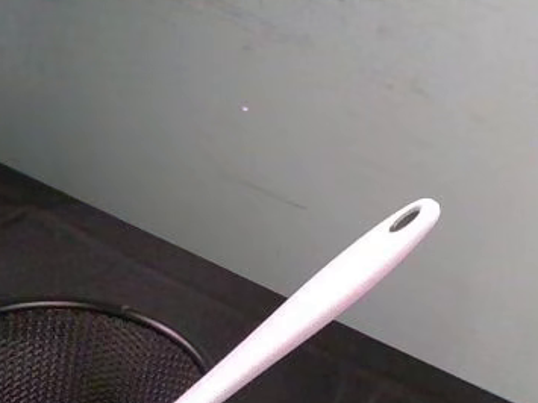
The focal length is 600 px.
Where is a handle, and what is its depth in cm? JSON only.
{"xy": [367, 261], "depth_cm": 17.2}
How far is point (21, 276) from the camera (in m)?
0.377
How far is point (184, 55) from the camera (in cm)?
73.7
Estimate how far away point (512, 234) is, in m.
0.695
